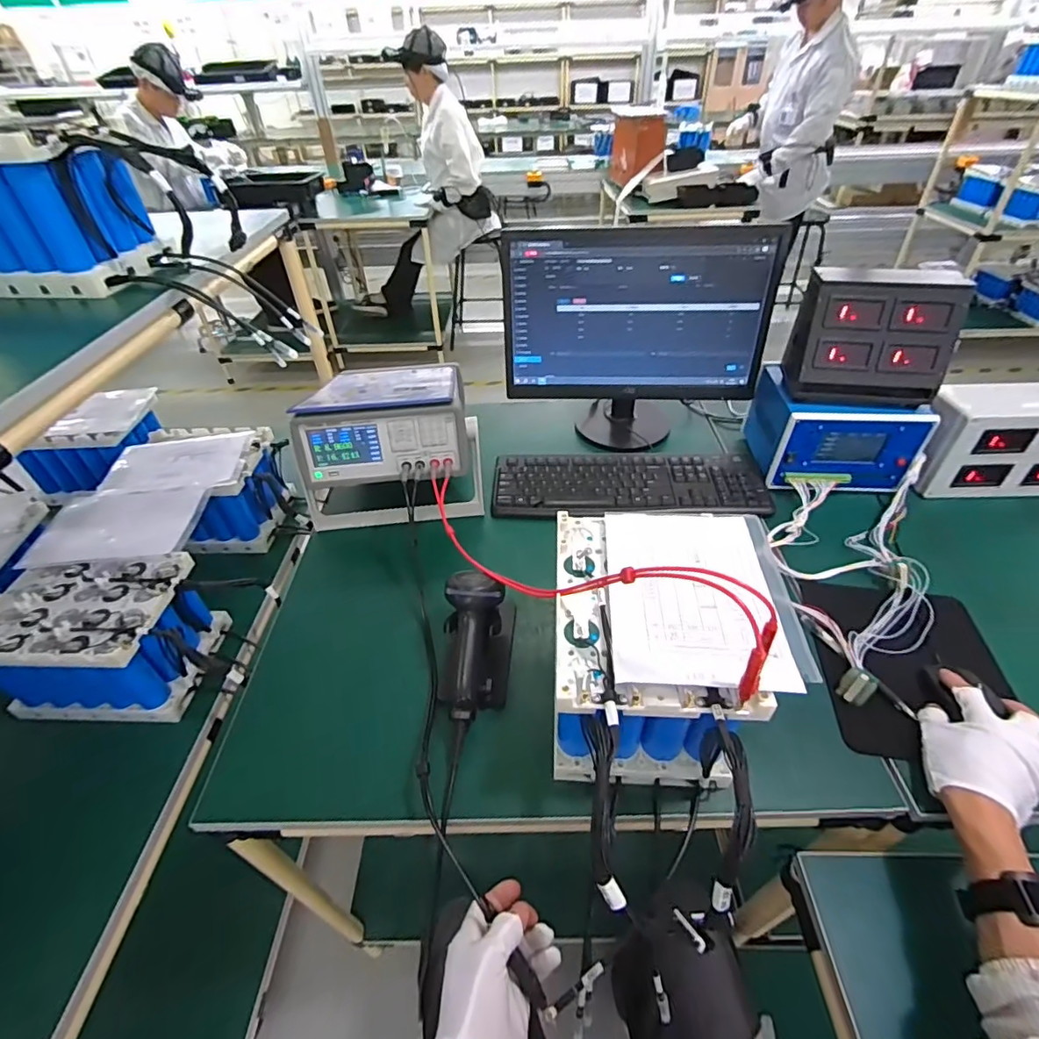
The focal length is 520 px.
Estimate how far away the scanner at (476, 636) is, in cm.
60.2
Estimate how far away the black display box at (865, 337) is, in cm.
76.6
